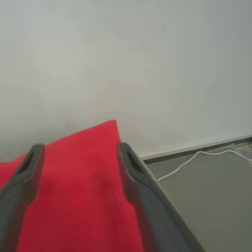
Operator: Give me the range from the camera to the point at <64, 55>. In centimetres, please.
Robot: 30.3 centimetres
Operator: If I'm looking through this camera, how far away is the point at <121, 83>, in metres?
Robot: 0.388 metres
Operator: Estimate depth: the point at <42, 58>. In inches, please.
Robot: 11.4 inches
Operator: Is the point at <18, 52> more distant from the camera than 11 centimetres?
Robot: Yes
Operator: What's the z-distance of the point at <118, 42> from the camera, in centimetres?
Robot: 32.7 centimetres
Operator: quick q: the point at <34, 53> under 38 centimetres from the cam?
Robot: Yes
